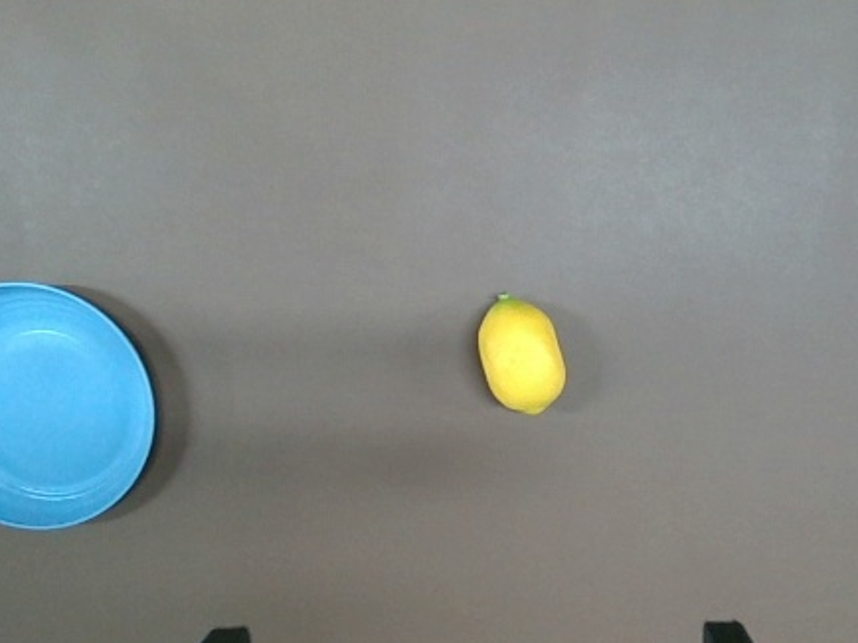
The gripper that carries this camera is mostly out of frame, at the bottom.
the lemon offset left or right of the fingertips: right: 6 millimetres
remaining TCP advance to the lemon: 390 millimetres
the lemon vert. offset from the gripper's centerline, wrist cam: up: 21 millimetres
